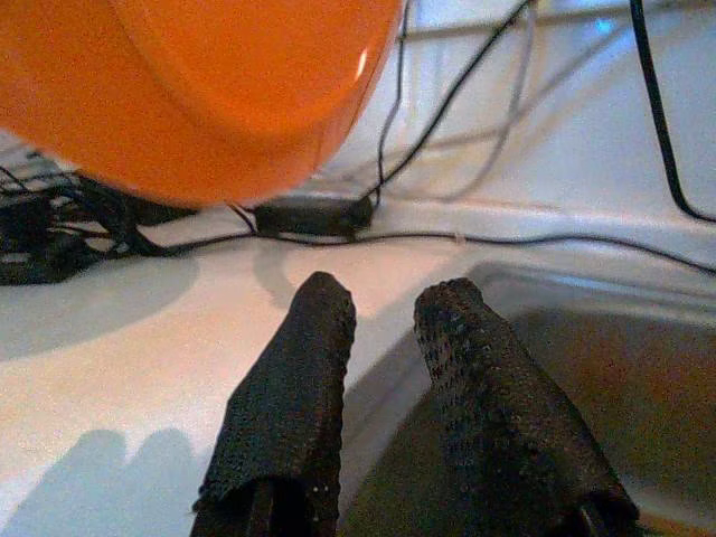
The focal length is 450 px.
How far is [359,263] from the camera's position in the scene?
411 mm

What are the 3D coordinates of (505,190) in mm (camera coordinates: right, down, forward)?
(145, -72, 435)

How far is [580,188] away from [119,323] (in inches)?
15.67

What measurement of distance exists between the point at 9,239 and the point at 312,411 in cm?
46.0

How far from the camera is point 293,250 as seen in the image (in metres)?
0.456

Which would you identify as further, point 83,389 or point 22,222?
point 22,222

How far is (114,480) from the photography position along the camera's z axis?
0.183 meters

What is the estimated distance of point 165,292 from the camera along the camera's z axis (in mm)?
369

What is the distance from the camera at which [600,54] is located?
354mm

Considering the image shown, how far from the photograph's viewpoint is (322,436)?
0.198 feet

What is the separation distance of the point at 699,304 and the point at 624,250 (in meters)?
0.086

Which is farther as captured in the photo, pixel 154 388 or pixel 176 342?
pixel 176 342

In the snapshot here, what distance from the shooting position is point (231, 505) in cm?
5.6

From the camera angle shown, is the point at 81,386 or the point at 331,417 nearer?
the point at 331,417

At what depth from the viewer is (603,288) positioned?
1.105ft

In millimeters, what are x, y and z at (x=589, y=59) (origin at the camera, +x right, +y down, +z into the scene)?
(190, -167, 359)

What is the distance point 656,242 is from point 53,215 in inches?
21.92

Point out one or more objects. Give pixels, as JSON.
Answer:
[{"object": "orange plate", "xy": [203, 88]}]
